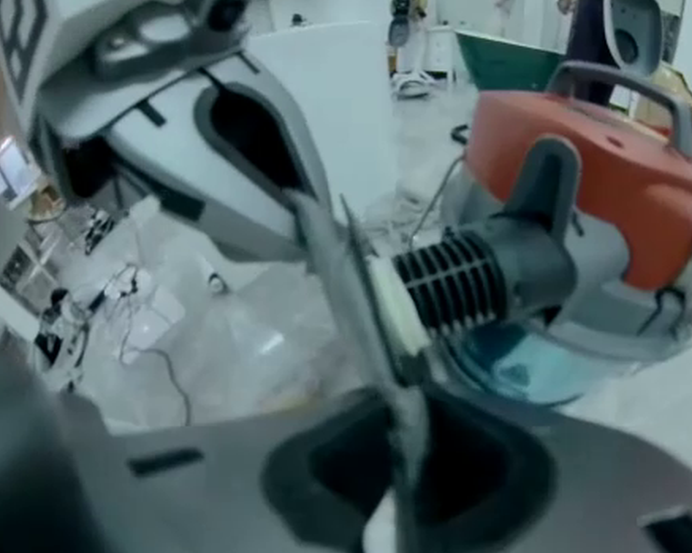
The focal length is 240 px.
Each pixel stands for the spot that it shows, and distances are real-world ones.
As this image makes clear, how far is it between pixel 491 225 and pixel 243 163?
11.7 centimetres

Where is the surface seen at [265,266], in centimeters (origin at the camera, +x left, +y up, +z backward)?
(25.2, 2.8, -75.7)

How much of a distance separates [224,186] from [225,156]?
0.044ft

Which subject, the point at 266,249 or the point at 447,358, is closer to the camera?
the point at 266,249

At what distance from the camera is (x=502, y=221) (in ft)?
0.324

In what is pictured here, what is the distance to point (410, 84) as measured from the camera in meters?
1.877

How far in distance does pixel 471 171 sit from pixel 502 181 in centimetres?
4.3

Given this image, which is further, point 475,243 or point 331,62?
point 331,62

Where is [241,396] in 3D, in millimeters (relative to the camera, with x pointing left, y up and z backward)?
(247, -268, -520)

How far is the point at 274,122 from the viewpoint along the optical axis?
0.108 m

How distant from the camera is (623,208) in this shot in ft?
0.205

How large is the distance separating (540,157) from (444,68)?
4.207 m

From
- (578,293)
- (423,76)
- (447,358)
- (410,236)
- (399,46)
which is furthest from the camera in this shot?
(399,46)

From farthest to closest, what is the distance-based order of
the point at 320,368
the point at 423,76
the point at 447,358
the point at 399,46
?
the point at 399,46 → the point at 423,76 → the point at 320,368 → the point at 447,358

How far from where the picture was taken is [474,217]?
167mm

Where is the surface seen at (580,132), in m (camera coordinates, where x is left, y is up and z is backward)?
(-0.106, 0.071, -0.065)

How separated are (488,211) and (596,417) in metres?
0.482

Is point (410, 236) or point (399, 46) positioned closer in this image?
point (410, 236)

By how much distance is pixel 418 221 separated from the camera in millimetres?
701

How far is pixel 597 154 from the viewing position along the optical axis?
0.061m

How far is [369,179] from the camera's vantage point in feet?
2.673

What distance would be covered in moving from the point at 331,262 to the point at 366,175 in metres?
0.781

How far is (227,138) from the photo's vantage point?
114mm
